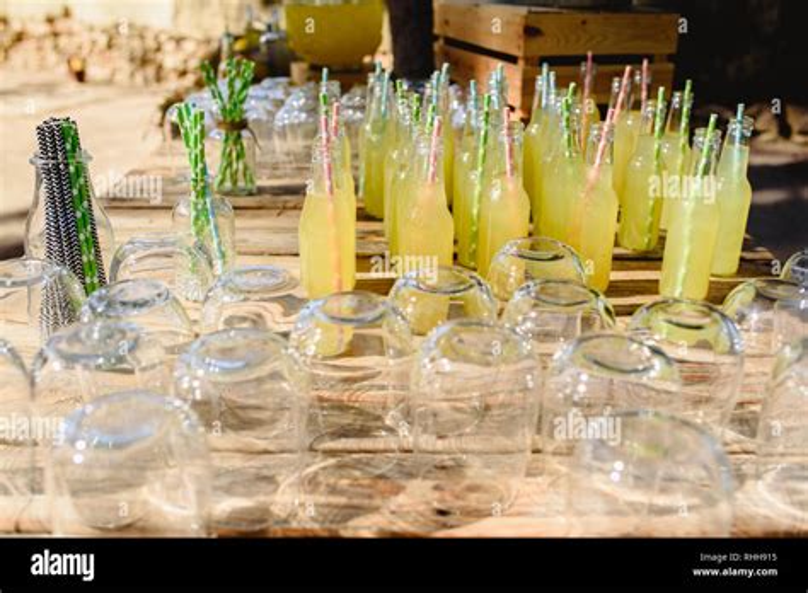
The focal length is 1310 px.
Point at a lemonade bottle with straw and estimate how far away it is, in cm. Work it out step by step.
Pixel: (326, 222)
Edges: (323, 94), (328, 293)
Apparent size = √((328 − 323)² + (293 − 94)²) = 199 px
Physical size ≈ 20.4 cm
Depth = focal length × physical size ÷ apparent size = 1310 × 20.4 ÷ 199 = 134.3 cm
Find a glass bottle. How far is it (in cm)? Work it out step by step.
Pixel: (692, 225)
Edges: (681, 297), (704, 128)
Apparent size = √((704 − 681)² + (297 − 128)²) = 171 px
Physical size ≈ 17.9 cm
Depth = focal length × physical size ÷ apparent size = 1310 × 17.9 ÷ 171 = 137.1 cm
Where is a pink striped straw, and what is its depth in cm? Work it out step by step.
Pixel: (507, 143)
Edges: (505, 108), (508, 178)
Apparent size = √((508 − 505)² + (178 − 108)²) = 70 px
Physical size ≈ 7.4 cm
Depth = focal length × physical size ÷ apparent size = 1310 × 7.4 ÷ 70 = 138.5 cm
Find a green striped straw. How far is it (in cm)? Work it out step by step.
Pixel: (80, 207)
Edges: (69, 121), (92, 292)
Apparent size = √((92 − 69)² + (292 − 121)²) = 173 px
Physical size ≈ 16.9 cm
Depth = focal length × physical size ÷ apparent size = 1310 × 16.9 ÷ 173 = 128.0 cm
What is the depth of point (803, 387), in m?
1.144
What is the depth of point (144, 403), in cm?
102.3
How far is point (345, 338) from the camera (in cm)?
116.3
